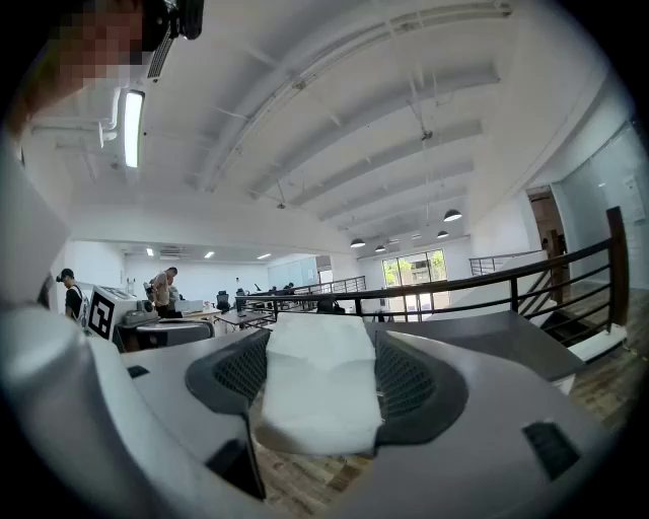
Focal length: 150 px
> What's the length of the vector from point (393,270) to point (285,131)? Answer in meters.
6.29 metres
> What's the camera depth reading for point (198,183)? Answer in meters.
2.64 metres
> At what distance from the camera does point (367,273) appear? Answer in meters.
7.07 metres
